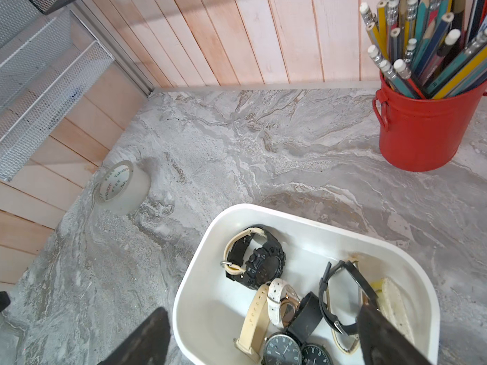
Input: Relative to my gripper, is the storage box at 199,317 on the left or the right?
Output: For the storage box at 199,317, it's left.
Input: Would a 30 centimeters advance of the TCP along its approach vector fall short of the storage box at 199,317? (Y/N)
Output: N
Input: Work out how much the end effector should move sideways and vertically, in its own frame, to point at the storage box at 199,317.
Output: Shift 8.5 centimeters left and 17.8 centimeters down.
